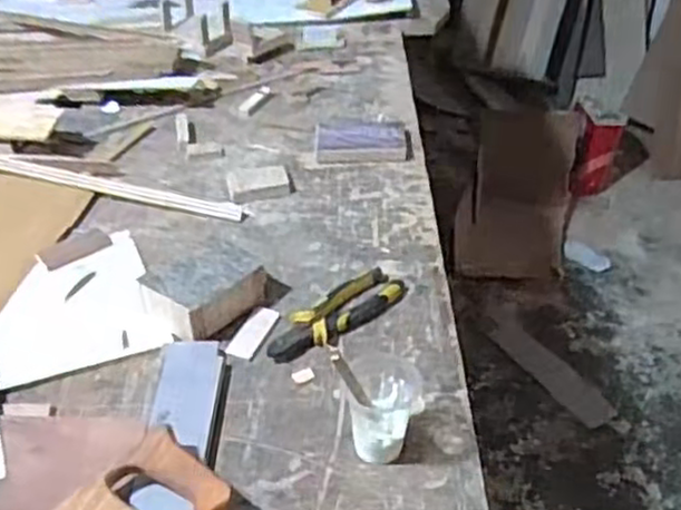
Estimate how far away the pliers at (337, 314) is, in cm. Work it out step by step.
Edges: (270, 359), (400, 278)
True span across the line of sight ~ 17.2 cm
Apparent span = sqrt((400 - 270)**2 + (359 - 278)**2) = 153 px
Focal length ~ 800 px
Depth = focal length * true span / apparent span = 800 * 17.2 / 153 = 89.9 cm
